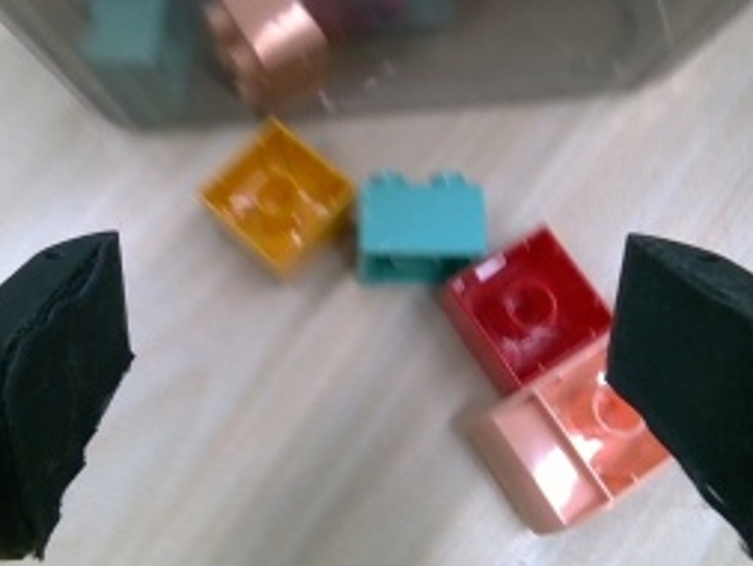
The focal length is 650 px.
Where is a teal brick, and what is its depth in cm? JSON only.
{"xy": [424, 227], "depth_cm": 16.3}
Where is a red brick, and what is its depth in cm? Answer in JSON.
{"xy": [528, 314], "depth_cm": 17.1}
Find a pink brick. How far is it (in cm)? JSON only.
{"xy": [561, 442], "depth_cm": 15.7}
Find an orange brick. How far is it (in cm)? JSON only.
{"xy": [278, 195], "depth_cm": 18.4}
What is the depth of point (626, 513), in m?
0.169
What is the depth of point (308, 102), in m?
0.194
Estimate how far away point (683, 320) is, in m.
0.081
